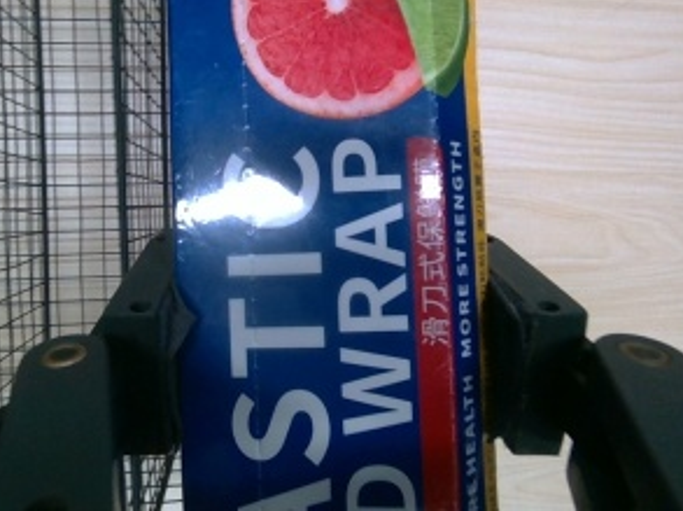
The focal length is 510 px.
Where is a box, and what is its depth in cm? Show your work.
Location: (327, 131)
Edges: (174, 234), (482, 224)
Apparent size = √((482 − 174)² + (234 − 224)²) = 308 px
Real size ≈ 4.8 cm
Distance from the camera = focal length × real size ÷ apparent size = 510 × 4.8 ÷ 308 = 7.9 cm
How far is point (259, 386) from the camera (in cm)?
7.7
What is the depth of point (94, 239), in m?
0.314
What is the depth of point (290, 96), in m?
0.079
